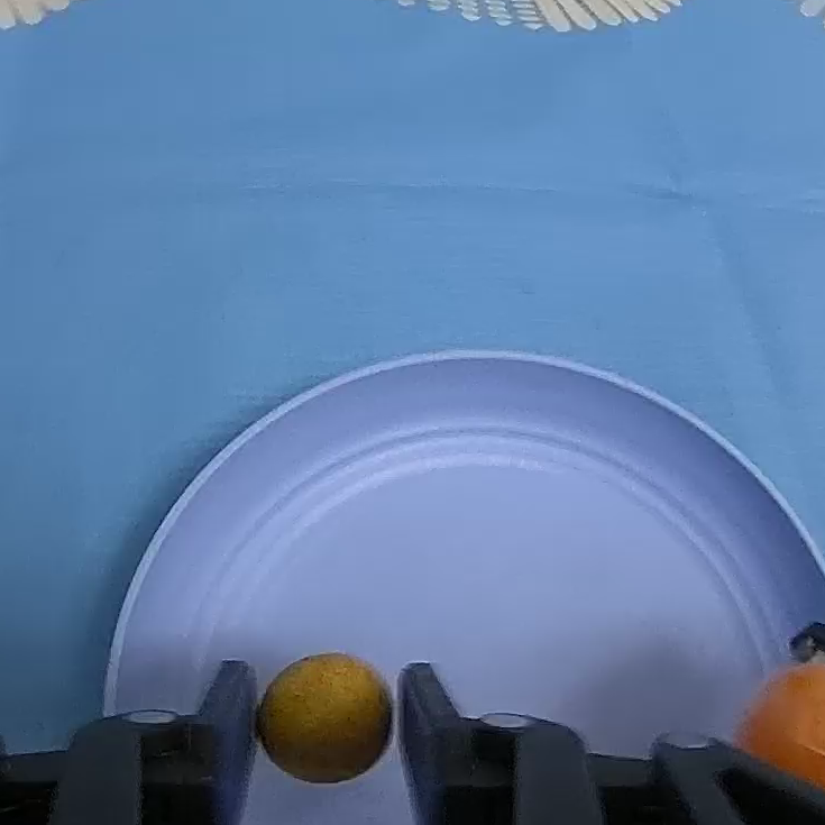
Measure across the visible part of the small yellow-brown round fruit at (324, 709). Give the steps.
Actual span ≈ 2.2 cm
Opposite edges: (324, 653), (324, 784)
Span in pixels = 784 - 653 = 131 px
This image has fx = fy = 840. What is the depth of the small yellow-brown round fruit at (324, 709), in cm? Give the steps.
Distance = focal length × actual span / span in pixels = 840 × 2.2 / 131 = 14.1 cm
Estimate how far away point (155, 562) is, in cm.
19.7
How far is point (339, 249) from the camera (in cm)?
27.9
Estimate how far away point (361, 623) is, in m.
0.213
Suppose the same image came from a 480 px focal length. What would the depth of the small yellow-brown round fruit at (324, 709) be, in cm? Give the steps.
Distance = focal length × actual span / span in pixels = 480 × 2.2 / 131 = 8.1 cm
